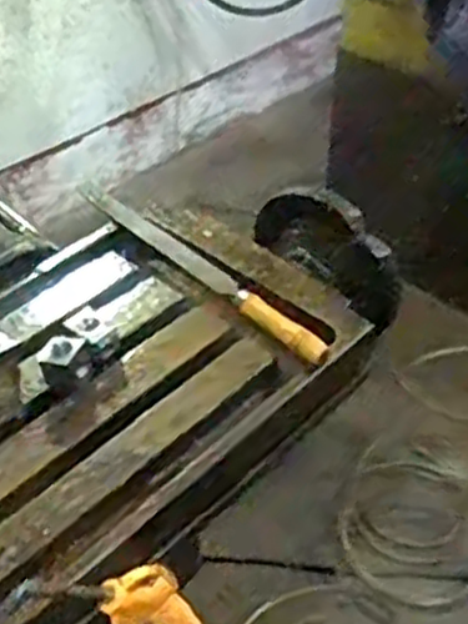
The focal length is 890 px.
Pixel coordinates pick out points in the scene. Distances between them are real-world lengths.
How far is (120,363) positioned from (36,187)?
1.582 meters

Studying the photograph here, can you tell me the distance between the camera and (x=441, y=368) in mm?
1814

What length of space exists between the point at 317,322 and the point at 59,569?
25.4 cm

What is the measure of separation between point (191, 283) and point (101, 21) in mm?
1480

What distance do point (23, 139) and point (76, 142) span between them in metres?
0.151

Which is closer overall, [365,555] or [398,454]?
[365,555]

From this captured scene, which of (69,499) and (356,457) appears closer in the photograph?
(69,499)

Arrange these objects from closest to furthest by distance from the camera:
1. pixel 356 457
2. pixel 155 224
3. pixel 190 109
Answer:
pixel 155 224, pixel 356 457, pixel 190 109

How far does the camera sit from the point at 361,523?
156.8cm

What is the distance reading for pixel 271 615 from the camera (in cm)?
140.2

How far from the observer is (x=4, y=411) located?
60.0cm

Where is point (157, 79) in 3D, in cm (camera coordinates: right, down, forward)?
(-19.2, -58.7, 222.9)

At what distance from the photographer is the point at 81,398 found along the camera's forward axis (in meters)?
0.612

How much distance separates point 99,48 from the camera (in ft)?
6.768

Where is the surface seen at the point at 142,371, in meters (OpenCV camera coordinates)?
(-0.066, 0.042, 0.642)

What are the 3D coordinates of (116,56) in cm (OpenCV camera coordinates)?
(-28.2, -61.2, 211.5)

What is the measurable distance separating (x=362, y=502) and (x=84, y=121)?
1.142 m

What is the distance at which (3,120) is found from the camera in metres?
1.998

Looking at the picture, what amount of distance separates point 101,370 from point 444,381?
1294mm

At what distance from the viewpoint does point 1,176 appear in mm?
2072

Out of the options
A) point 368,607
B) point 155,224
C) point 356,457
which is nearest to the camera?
point 155,224

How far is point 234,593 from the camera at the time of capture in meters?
1.497
